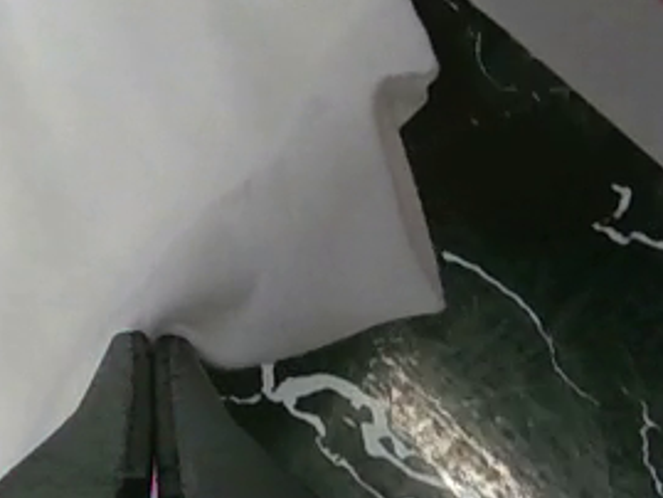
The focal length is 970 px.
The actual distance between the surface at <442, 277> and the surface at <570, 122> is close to 0.04 m.
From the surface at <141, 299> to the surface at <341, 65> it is 0.08 m.
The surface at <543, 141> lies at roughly 0.21 m from the camera.
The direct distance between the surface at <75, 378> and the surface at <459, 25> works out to 0.13 m.
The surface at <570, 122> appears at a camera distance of 0.21 m.
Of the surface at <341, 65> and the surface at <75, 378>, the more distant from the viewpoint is the surface at <75, 378>.
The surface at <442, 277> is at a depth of 0.22 m.
